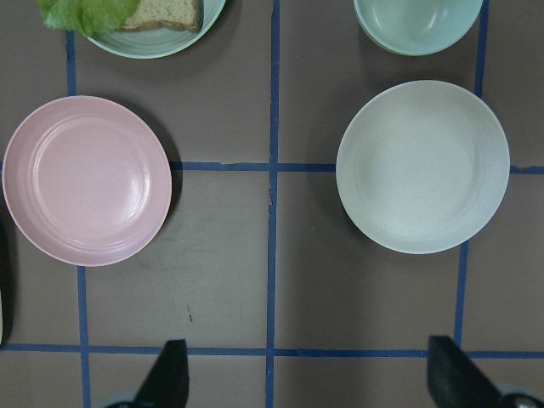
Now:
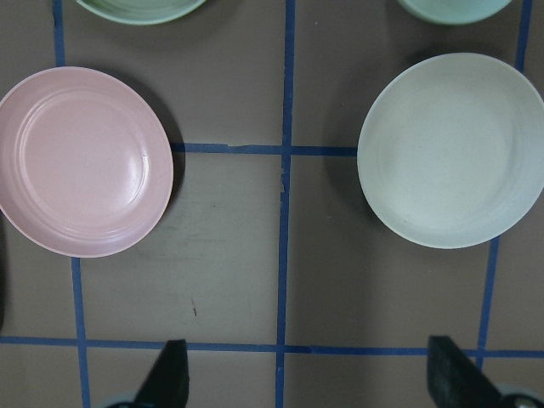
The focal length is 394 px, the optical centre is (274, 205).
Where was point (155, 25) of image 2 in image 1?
[157, 59]
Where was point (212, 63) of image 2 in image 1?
[207, 91]
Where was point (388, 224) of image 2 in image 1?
[365, 232]
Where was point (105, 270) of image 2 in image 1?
[108, 279]
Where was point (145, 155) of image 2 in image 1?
[147, 173]
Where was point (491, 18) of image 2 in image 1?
[451, 50]
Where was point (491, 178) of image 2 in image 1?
[458, 189]
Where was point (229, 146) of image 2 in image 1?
[222, 164]
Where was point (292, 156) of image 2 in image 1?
[279, 173]
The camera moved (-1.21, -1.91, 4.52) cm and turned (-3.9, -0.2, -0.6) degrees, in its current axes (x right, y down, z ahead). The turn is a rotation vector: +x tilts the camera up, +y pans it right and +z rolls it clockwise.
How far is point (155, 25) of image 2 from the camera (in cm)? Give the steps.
In image 1: (157, 59)
Lens distortion: small
Corrected for the turn = (157, 59) rotated by (3.9, 0.2, 0.6) degrees = (157, 27)
Parallax in x = 157 - 155 = 2 px, too small to triangulate
Depth by eye ~ 41.2 cm
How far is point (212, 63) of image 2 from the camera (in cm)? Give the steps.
In image 1: (207, 91)
Lens distortion: small
Corrected for the turn = (207, 91) rotated by (3.9, 0.2, 0.6) degrees = (208, 61)
Parallax in x = 208 - 212 = -4 px, too small to triangulate
Depth by eye ~ 41.8 cm
